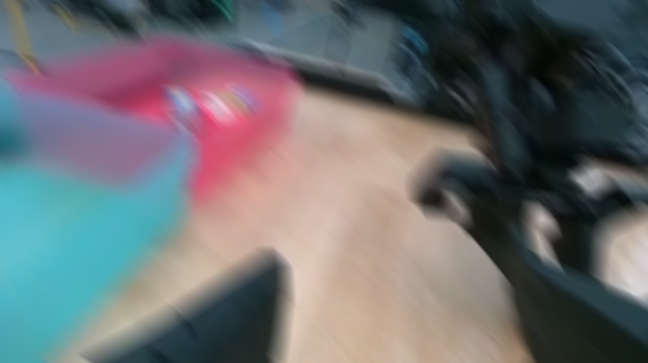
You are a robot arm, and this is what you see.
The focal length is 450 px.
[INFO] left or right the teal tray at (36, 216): Left
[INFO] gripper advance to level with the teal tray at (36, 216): 8.3 in
